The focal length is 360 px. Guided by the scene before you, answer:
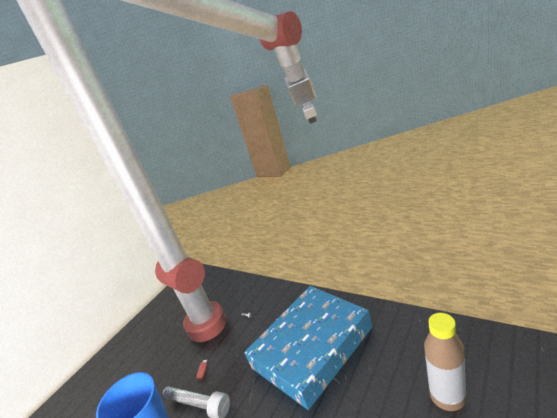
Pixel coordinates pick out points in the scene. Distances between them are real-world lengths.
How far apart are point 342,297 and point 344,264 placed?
1476mm

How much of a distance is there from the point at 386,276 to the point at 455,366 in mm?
1594

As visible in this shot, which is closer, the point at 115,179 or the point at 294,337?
the point at 115,179

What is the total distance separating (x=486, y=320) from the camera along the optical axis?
0.604 meters

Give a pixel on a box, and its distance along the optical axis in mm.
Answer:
[309, 344], 604 mm

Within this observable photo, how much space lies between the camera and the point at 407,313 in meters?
0.661

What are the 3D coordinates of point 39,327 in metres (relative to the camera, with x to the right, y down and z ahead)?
(-0.487, 0.240, 0.737)

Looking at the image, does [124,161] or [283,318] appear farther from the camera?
[283,318]

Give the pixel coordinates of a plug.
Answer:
(202, 370)

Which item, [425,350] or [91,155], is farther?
[91,155]

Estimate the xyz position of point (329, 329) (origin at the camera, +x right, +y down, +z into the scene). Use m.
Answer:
(0.088, 0.207, 0.619)

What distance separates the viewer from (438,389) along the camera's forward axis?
486mm

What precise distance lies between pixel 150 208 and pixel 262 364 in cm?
32.0

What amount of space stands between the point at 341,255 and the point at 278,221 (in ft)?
2.371

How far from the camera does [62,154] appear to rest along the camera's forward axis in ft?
2.478

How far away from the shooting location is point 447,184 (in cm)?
262.7

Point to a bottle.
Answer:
[445,363]

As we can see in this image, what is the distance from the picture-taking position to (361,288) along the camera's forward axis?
197.0 centimetres

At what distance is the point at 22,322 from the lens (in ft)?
2.334

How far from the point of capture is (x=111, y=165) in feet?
1.865

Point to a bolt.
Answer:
(212, 403)
